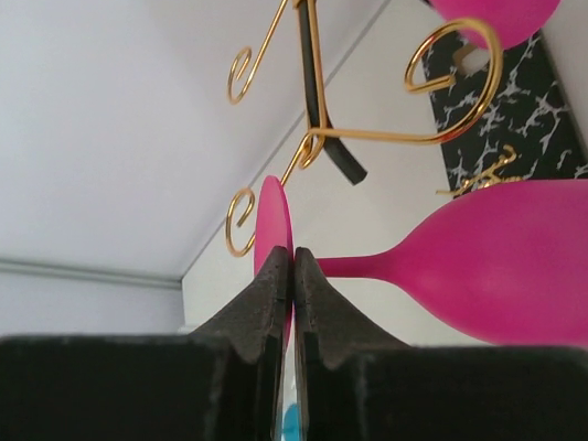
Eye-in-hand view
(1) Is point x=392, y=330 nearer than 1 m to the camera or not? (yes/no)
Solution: yes
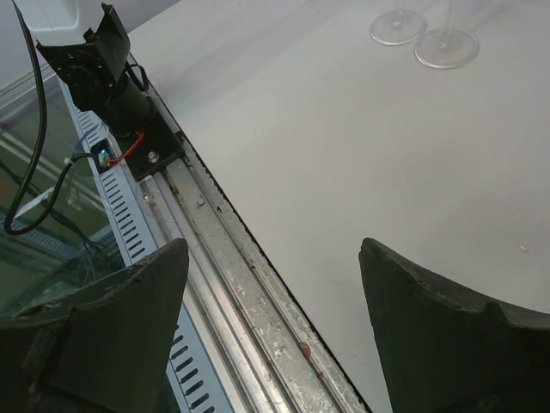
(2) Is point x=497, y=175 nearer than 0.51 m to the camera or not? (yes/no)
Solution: yes
